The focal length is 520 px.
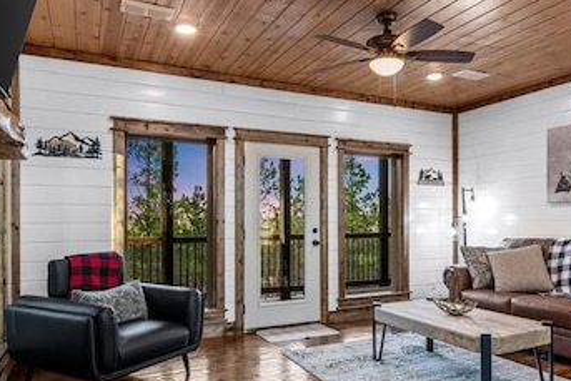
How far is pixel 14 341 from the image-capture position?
3510 mm

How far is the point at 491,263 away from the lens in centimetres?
493

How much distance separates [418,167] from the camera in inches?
251

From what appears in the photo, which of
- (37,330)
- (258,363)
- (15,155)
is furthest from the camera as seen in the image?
(258,363)

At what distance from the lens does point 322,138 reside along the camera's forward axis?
581 centimetres

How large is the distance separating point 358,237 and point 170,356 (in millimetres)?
3605

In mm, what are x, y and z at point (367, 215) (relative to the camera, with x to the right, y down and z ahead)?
(1098, 337, 6802)

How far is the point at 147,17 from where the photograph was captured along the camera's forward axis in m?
3.98

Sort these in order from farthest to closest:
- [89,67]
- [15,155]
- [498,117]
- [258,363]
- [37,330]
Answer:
[498,117], [89,67], [258,363], [37,330], [15,155]

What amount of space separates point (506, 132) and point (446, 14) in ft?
8.72

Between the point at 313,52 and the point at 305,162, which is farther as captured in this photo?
the point at 305,162

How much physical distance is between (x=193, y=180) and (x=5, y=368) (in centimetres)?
252

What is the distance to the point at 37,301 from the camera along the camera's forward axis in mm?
3507

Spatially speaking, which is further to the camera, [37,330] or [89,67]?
[89,67]

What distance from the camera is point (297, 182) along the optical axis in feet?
18.7

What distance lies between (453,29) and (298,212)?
2.53 metres

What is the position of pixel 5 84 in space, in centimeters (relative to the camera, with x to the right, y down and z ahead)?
(-134, -51, 265)

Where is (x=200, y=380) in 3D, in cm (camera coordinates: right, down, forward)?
(-61, 139, 377)

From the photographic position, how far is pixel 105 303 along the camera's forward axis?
145 inches

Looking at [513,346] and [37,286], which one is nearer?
[513,346]

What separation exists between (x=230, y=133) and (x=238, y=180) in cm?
48

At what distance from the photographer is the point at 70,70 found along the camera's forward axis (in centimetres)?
485

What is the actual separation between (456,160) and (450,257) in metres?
1.26
